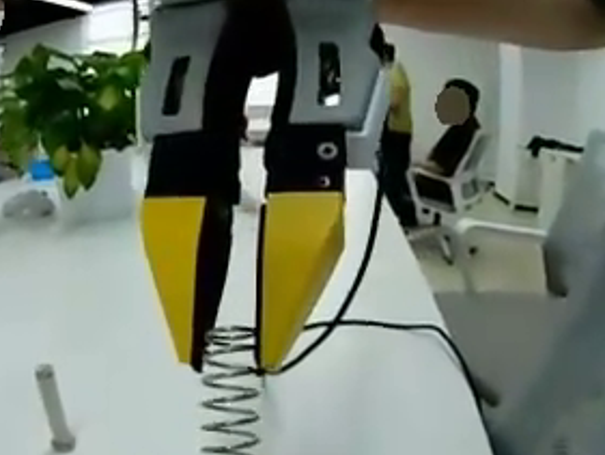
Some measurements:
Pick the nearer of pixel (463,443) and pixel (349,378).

It looks like pixel (463,443) is nearer.

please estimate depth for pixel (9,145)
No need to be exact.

Depth: 670 mm.

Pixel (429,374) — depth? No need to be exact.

Estimated at 329 mm.

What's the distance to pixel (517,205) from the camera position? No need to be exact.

Looks like 4209 mm.

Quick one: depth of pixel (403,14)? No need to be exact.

246 mm, roughly.

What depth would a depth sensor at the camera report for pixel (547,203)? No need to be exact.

The depth is 3403 mm.

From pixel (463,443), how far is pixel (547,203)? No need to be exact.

roughly 3725 mm

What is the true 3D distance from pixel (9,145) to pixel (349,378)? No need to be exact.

My estimate is 697 mm.

